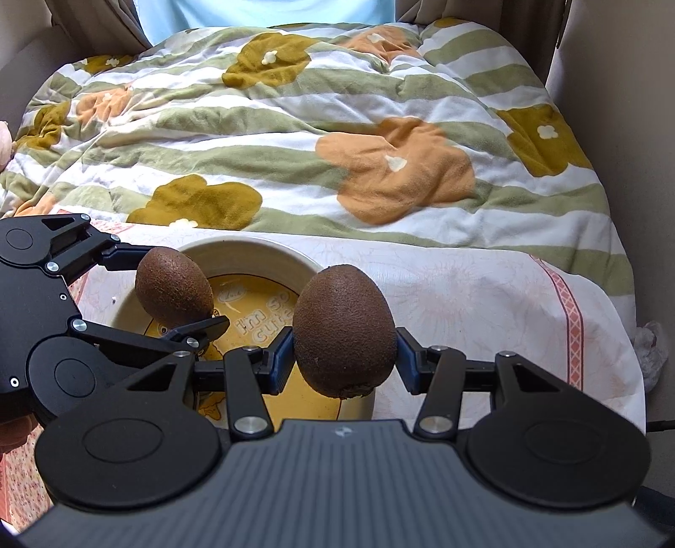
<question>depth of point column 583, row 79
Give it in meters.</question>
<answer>~0.654m</answer>
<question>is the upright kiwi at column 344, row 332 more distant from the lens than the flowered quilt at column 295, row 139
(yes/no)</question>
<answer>no</answer>
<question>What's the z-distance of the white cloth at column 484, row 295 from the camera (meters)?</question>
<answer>~0.228m</answer>
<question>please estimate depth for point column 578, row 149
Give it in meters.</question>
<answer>~0.503m</answer>
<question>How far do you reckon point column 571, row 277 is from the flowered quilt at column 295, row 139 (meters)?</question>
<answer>~0.499m</answer>
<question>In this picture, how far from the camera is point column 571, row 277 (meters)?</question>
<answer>~0.252m</answer>
